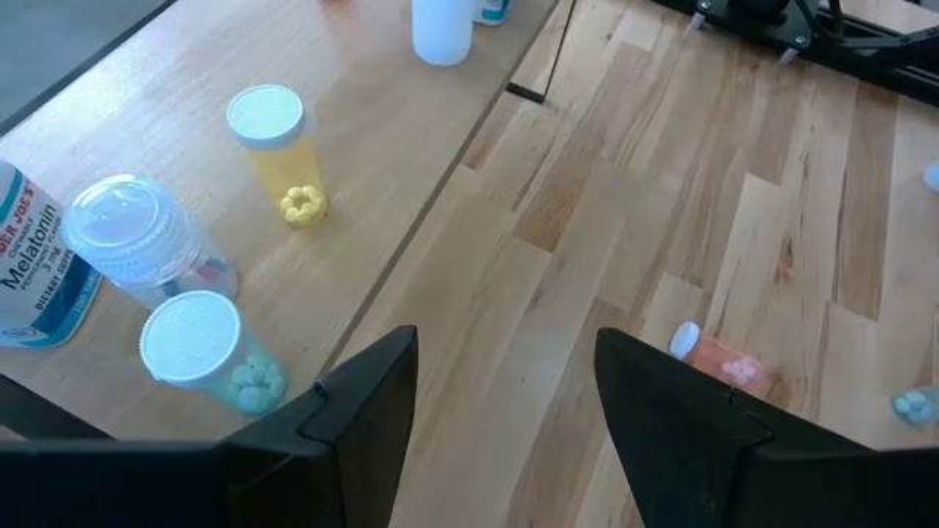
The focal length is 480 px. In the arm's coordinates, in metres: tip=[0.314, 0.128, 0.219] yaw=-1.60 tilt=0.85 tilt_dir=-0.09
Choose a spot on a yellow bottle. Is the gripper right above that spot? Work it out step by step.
Yellow bottle: pixel (279, 147)
Where the gripper would land: (464, 466)
Offset right in the image: about -0.077 m
Offset up in the image: about 0.083 m
Image right, in the arm's axes = (cos(yaw), sin(yaw)) = (cos(-1.60), sin(-1.60)) = (-0.029, -1.000)
Image up, in the arm's axes = (-sin(yaw), cos(yaw)) = (1.000, -0.029)
Move = offset right * image right + offset up * image up = -0.077 * (-0.029, -1.000) + 0.083 * (1.000, -0.029) = (0.085, 0.075) m
Goal = tip + move = (0.314, 0.128) + (0.085, 0.075) = (0.399, 0.203) m
Distance to move = sqrt(0.085^2 + 0.075^2) = 0.113 m
Lined up (within 0.02 m)? 0.113 >= 0.02, so no
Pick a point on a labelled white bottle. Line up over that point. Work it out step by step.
Labelled white bottle: pixel (30, 251)
Where the gripper would land: (464, 466)
Offset right in the image: about -0.158 m
Offset up in the image: about 0.045 m
Image right, in the arm's axes = (cos(yaw), sin(yaw)) = (cos(-1.60), sin(-1.60)) = (-0.029, -1.000)
Image up, in the arm's axes = (-sin(yaw), cos(yaw)) = (1.000, -0.029)
Move = offset right * image right + offset up * image up = -0.158 * (-0.029, -1.000) + 0.045 * (1.000, -0.029) = (0.050, 0.157) m
Goal = tip + move = (0.314, 0.128) + (0.050, 0.157) = (0.364, 0.285) m
Distance to move = sqrt(0.050^2 + 0.157^2) = 0.165 m
Lined up before moving (within 0.02 m)? 0.165 >= 0.02, so no
